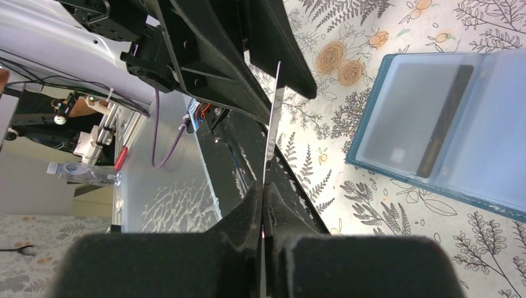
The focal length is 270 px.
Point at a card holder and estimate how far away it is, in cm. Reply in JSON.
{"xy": [441, 136], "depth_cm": 18.5}
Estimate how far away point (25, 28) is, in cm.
55.7
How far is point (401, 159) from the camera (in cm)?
20.2
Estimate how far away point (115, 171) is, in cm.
84.7
